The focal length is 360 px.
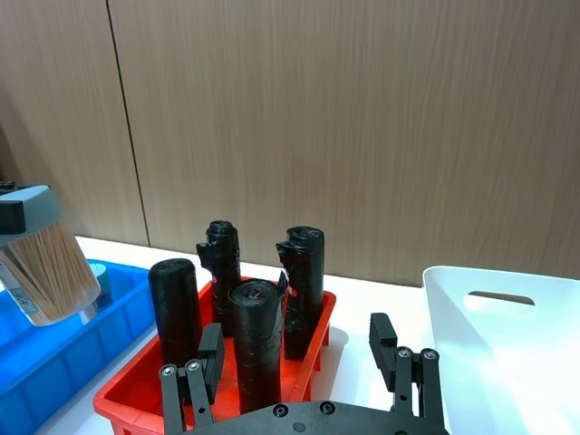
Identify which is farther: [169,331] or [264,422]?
[169,331]

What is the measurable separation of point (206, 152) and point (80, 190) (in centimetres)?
33.5

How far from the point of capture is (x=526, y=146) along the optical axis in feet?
1.59

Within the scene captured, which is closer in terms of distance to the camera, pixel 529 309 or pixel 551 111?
pixel 529 309

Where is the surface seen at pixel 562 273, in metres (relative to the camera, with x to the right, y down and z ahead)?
(0.410, 0.083, 0.529)

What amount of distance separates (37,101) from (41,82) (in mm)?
42

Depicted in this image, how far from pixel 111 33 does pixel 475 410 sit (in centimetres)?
77.3

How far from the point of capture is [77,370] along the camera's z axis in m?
0.40

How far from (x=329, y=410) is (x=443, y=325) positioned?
0.40m

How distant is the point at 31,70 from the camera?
2.285ft

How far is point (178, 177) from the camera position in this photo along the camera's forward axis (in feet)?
2.24

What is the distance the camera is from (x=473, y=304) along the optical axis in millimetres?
441

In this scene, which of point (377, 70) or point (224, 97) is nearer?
point (377, 70)

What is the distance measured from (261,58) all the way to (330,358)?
1.480ft

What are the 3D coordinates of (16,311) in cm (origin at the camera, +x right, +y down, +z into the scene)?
(-37.5, 12.9, 48.8)

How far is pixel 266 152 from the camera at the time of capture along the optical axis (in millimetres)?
607

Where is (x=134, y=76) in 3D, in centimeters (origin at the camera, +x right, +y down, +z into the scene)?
(-27.6, -25.4, 63.5)

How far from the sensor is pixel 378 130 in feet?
1.77

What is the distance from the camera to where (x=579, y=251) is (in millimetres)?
511

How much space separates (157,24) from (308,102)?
288 millimetres

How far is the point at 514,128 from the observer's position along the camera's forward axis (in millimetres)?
482

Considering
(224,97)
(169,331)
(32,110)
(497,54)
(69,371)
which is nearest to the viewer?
(169,331)

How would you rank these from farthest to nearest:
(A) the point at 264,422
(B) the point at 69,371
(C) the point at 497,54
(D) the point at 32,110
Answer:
(D) the point at 32,110, (C) the point at 497,54, (B) the point at 69,371, (A) the point at 264,422
